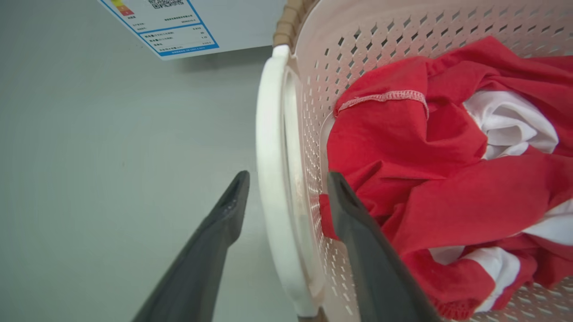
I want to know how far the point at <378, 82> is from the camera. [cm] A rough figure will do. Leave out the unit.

18

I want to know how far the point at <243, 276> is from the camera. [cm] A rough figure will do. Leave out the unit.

25

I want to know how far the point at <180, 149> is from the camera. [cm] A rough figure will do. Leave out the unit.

27

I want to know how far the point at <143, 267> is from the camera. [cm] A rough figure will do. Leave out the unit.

26

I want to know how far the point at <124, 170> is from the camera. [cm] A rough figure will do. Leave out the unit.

28

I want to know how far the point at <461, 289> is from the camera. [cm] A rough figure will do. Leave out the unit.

12

